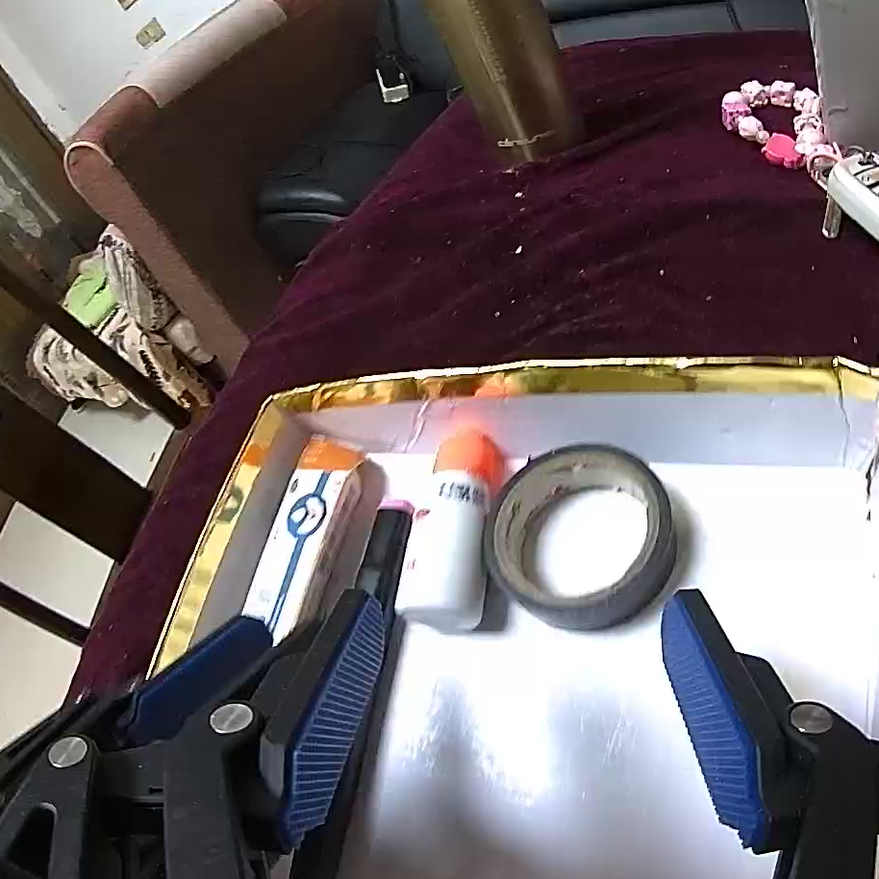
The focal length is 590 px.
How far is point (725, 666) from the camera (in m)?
0.090
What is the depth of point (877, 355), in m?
0.190
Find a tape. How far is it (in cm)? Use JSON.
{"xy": [595, 608], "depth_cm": 16.3}
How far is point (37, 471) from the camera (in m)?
0.580
